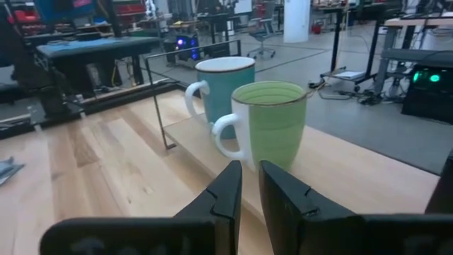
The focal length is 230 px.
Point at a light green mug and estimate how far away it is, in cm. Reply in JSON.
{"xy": [266, 119], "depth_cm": 23.8}
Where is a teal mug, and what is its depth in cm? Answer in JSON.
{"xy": [225, 73], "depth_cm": 32.6}
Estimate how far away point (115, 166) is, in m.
0.410
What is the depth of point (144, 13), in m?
4.398
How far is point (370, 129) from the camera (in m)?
2.002
